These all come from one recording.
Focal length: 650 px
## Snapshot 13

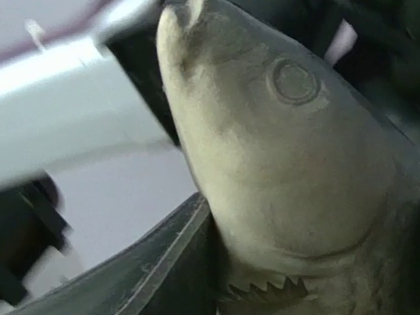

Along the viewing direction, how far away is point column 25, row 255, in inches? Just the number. 16.9
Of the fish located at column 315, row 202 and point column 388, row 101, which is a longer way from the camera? point column 388, row 101
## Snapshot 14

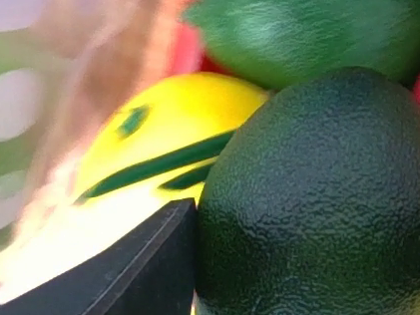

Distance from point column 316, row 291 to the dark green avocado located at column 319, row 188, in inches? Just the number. 0.8
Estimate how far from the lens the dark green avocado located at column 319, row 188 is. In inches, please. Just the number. 5.0
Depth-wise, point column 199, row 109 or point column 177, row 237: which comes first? point column 177, row 237
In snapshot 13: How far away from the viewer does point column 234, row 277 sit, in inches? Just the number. 5.5
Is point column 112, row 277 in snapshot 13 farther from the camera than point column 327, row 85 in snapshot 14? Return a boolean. false
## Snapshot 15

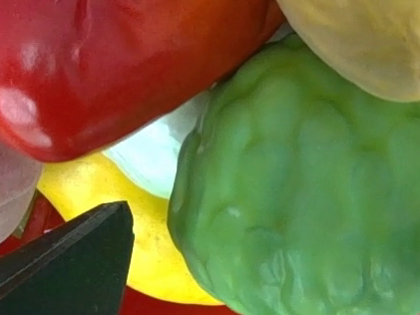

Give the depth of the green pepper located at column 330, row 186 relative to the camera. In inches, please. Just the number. 5.0
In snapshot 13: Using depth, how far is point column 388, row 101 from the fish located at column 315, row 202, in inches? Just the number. 4.8
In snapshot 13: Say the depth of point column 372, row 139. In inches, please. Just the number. 5.2
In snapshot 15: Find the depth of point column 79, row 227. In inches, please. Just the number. 5.2
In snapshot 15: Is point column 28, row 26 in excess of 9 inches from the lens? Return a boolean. false
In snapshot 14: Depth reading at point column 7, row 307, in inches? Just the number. 3.7
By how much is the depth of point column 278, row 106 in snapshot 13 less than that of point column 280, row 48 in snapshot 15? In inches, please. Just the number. 1.0
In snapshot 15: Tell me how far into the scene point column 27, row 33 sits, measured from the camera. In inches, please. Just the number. 4.8
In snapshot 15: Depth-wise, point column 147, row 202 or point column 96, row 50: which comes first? point column 96, row 50
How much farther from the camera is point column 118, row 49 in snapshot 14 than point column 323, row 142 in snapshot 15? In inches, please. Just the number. 8.9
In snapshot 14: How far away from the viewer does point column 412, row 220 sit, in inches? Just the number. 5.0
